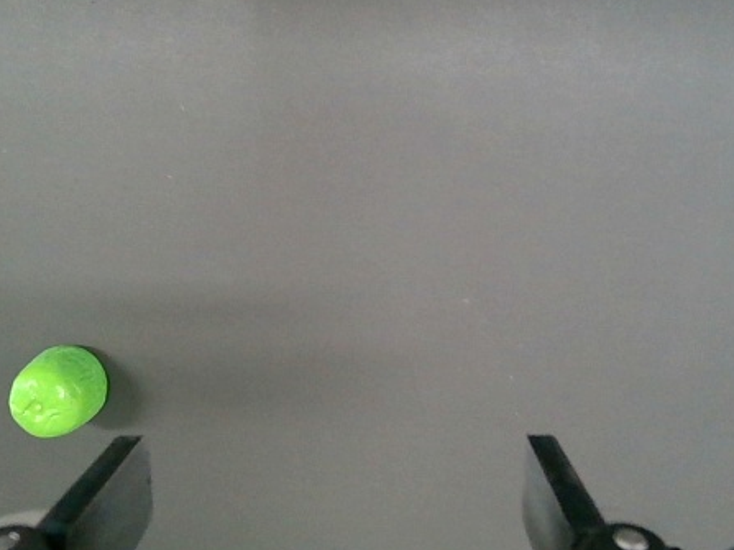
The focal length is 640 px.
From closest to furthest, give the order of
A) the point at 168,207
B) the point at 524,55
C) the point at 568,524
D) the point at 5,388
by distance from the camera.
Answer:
the point at 568,524
the point at 524,55
the point at 168,207
the point at 5,388

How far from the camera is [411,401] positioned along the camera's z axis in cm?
61.0

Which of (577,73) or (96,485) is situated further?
(577,73)

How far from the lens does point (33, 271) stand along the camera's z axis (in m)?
0.591

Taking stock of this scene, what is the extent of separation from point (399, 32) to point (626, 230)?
0.268m

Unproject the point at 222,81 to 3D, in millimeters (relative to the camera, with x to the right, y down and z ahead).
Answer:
(-127, -170, 547)

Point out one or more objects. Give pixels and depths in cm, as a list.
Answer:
- apple (58,389): 55.3 cm

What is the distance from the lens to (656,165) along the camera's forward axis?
21.85 inches

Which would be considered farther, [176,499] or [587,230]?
[176,499]

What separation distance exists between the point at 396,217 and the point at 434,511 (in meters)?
0.293

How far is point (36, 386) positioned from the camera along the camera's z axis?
0.551 meters

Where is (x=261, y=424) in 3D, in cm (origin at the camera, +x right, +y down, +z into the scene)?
(-10.1, 14.3, 62.0)

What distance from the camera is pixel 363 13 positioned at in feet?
1.744

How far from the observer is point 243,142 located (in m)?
0.559

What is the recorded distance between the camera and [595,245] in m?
0.573

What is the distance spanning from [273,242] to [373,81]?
6.67 inches

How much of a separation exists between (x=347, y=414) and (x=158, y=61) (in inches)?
14.42

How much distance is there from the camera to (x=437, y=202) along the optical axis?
22.33 inches
